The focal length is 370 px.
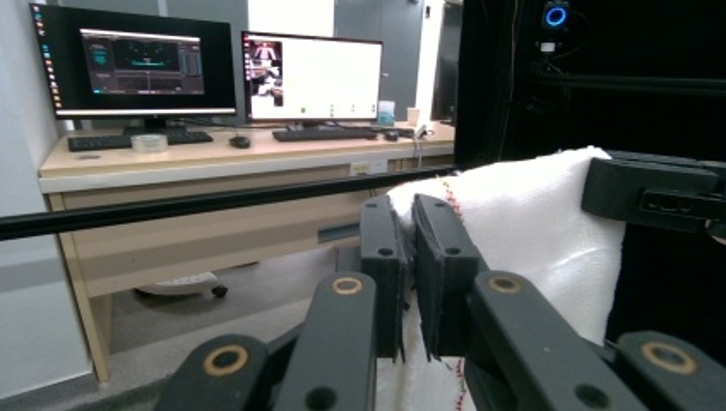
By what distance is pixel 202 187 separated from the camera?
1175mm

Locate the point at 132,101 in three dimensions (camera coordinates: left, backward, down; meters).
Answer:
(0.847, -1.353, -0.381)

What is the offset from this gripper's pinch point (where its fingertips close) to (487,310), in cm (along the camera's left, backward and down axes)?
(-0.8, 6.0, 0.8)

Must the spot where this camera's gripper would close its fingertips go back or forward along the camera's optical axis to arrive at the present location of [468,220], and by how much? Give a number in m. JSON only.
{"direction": "forward", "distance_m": 0.033}

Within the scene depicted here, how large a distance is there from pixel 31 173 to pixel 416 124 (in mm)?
1569

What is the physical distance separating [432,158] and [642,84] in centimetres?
78.2

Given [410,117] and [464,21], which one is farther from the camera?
[410,117]

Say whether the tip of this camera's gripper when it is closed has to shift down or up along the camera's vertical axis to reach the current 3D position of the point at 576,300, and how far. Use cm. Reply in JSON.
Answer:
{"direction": "down", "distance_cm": 3.4}

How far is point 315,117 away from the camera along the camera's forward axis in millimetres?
1664

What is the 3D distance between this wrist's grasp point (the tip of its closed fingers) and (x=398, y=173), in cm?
107.0

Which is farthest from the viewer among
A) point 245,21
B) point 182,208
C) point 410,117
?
point 410,117

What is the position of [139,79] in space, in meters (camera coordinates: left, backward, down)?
(0.814, -1.340, -0.459)

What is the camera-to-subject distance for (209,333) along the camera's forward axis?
147.7 cm

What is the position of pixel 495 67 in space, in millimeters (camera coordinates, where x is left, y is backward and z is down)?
(-453, -1270, -474)

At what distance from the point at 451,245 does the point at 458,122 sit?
1.323 meters

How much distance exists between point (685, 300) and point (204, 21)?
1787 mm

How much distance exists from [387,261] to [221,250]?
1.361 metres

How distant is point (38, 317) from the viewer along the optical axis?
1060 mm

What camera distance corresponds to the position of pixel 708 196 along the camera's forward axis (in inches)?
5.43

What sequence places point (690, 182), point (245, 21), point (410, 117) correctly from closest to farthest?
point (690, 182)
point (245, 21)
point (410, 117)

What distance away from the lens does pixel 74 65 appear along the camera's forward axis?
1240 millimetres

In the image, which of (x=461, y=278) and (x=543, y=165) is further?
(x=543, y=165)

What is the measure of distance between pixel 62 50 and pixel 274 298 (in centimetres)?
121.2

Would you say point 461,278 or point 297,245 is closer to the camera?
point 461,278

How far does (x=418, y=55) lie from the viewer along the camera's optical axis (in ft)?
16.568

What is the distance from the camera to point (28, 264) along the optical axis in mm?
1006

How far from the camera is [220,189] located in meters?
1.204
